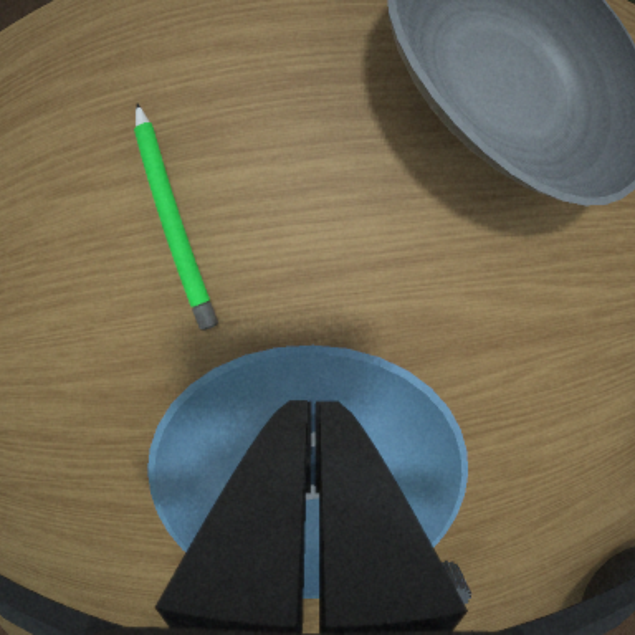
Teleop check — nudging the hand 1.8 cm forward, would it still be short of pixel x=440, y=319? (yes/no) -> Yes
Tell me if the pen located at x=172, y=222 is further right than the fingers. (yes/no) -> No
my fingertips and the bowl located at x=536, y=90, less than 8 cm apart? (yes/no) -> No
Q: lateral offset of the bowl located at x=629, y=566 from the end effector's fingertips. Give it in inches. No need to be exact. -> right by 10
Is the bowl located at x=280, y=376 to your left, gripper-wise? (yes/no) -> Yes
